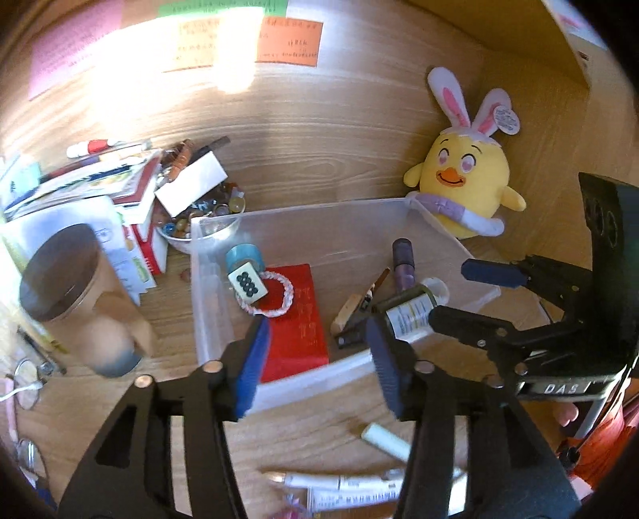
Query: Which of the two, the spot at pixel (249, 164) or the spot at pixel (395, 310), is further from the camera?
A: the spot at pixel (395, 310) B: the spot at pixel (249, 164)
Result: B
Query: Which of these two is further from the camera: the spot at pixel (161, 373), the spot at pixel (155, 326)?
A: the spot at pixel (161, 373) B: the spot at pixel (155, 326)
Result: B
Query: What's the depth of the spot at pixel (120, 325) in this frame?
A: 1.6 in B: 2.4 in C: 3.6 in D: 5.3 in
Result: D
Query: How far is the spot at pixel (326, 256) to the spot at pixel (395, 310)?
A: 4.8 in B: 2.5 in C: 9.0 in D: 1.3 in
Result: A
Query: How far away from the viewer does the spot at pixel (403, 240) sit?
A: 16.5 in B: 23.7 in C: 11.6 in D: 33.9 in
Result: C
